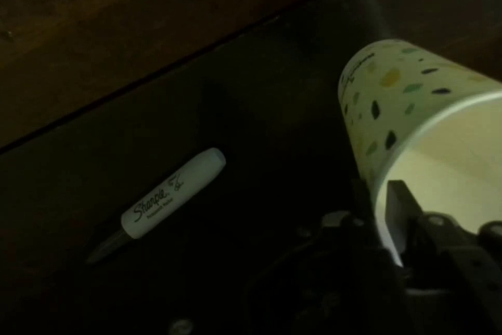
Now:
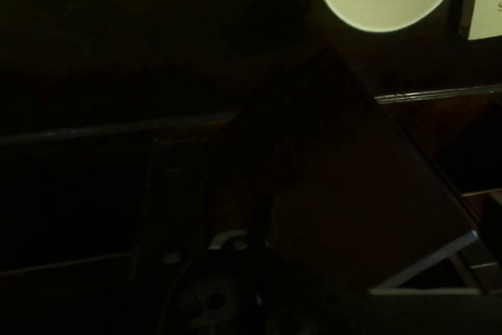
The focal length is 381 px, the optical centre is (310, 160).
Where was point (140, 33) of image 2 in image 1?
[216, 241]
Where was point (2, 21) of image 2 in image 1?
[107, 270]
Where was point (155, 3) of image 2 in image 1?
[220, 216]
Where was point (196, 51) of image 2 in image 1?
[272, 237]
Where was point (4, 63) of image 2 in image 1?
[120, 295]
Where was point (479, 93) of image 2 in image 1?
out of view
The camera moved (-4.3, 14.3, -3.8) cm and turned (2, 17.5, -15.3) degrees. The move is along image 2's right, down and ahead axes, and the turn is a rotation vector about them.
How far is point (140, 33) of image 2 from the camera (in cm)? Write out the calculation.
In image 1: (216, 241)
Lens distortion: small
Without the rotation = (216, 241) rotated by (-2, -17.5, 15.3) degrees = (54, 219)
Shift in y = 219 - 33 = 186 px
Pixels from centre = 219 - 160 = 59 px
Depth = (focal length · move down - pixels from centre · move ahead) / shift = (381 · 14.3 - 59 · (-3.8)) / 186 = (5448.3 - (-224.2)) / 186 = 5672.5 / 186 = 30.5 cm
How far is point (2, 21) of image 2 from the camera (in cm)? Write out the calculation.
In image 1: (107, 270)
Lens distortion: small
Without the rotation = (107, 270) rotated by (-2, -17.5, 15.3) degrees = (-114, 224)
Shift in y = 224 - 21 = 203 px
Pixels from centre = 224 - 160 = 64 px
Depth = (focal length · move down - pixels from centre · move ahead) / shift = (381 · 14.3 - 64 · (-3.8)) / 203 = (5448.3 - (-243.2)) / 203 = 5691.5 / 203 = 28.0 cm
